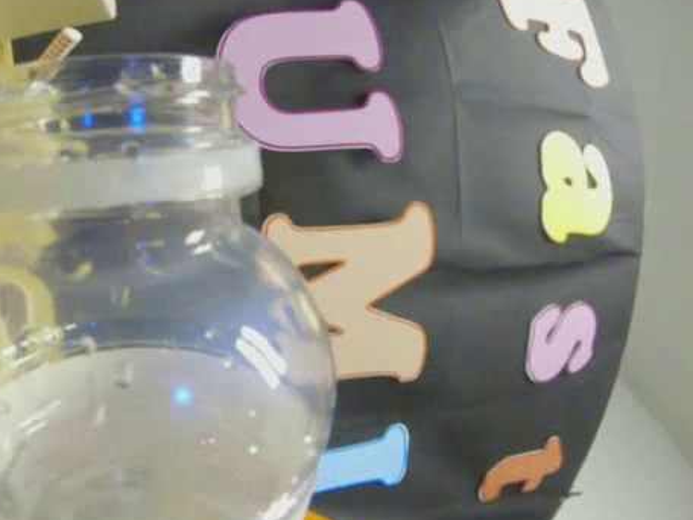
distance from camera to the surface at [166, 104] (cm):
6.0
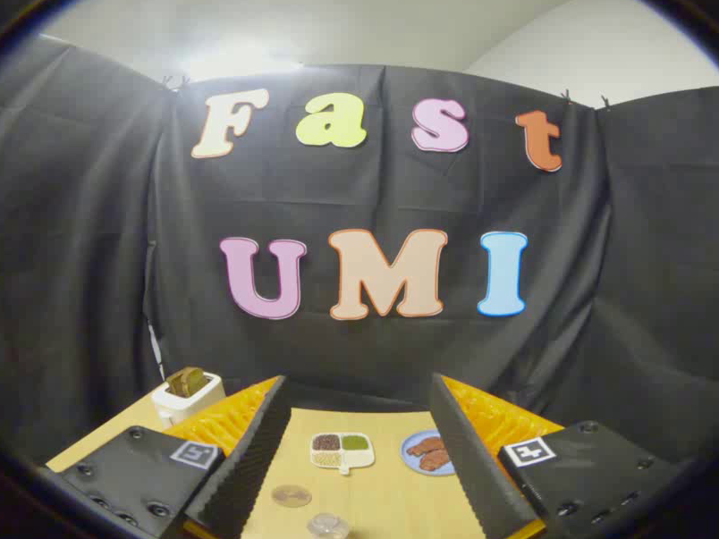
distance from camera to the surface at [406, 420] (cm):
77.5
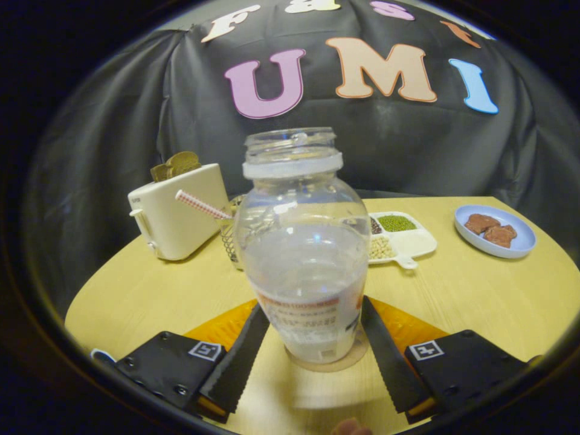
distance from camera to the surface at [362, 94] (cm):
46.3
